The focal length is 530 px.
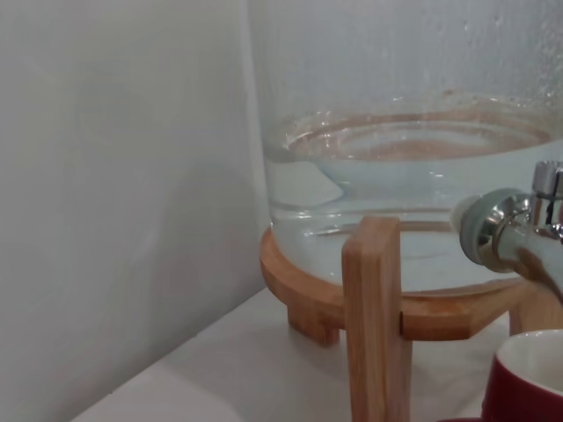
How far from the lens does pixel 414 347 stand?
354 millimetres

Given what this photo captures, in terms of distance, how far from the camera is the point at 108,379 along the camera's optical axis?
34.6 cm

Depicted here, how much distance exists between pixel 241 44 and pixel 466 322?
0.261 meters

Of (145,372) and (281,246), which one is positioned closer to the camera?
(281,246)

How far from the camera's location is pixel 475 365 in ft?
1.093

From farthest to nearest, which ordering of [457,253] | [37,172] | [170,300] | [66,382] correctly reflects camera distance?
[170,300] > [66,382] > [37,172] > [457,253]

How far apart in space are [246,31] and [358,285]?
26.0 centimetres

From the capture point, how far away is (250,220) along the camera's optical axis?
430mm

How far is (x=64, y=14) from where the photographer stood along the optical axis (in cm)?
28.3

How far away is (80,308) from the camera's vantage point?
0.322 meters

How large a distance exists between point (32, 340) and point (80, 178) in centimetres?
9.4

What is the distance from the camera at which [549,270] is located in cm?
18.2

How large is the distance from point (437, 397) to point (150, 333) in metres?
0.189

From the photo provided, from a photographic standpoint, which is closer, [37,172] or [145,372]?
[37,172]

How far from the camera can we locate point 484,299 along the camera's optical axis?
0.716 feet

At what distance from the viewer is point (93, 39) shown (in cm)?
29.8

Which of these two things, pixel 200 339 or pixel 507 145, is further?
pixel 200 339

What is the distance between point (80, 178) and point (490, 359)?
270 millimetres

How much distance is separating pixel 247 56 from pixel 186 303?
186mm

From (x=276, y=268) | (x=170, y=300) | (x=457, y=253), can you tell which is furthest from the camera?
(x=170, y=300)

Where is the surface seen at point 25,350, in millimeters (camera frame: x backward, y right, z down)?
(-299, -138, 76)

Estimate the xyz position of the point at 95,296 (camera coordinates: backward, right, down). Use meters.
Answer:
(-0.328, -0.109, 0.051)

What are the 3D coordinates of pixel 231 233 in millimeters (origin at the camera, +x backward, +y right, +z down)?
(-415, -34, 16)
